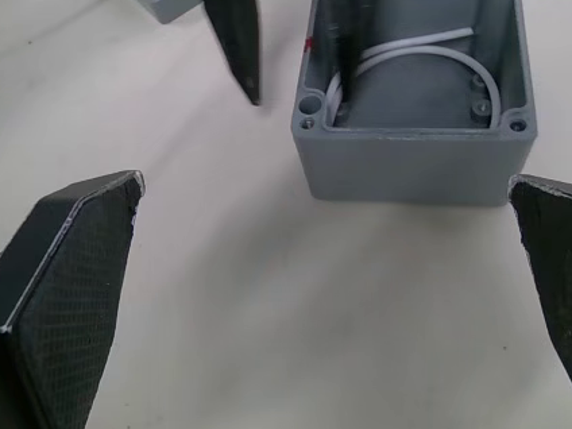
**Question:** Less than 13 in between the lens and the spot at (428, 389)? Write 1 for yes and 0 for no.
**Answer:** 1

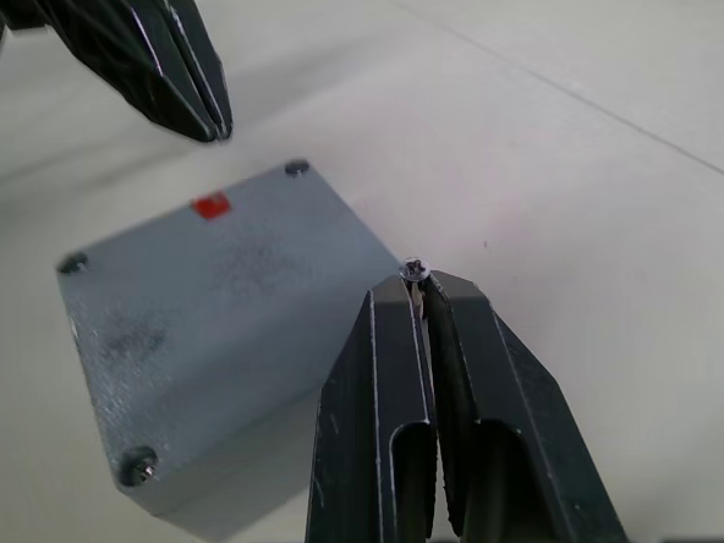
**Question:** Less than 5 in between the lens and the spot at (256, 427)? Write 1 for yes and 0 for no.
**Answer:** 1

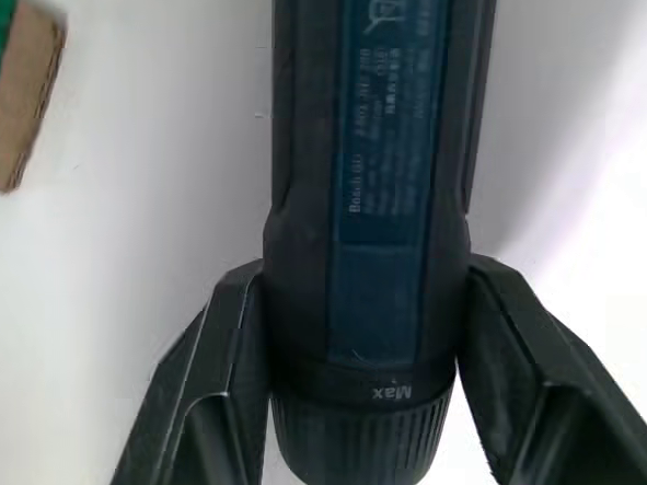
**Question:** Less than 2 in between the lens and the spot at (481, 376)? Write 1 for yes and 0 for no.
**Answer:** 0

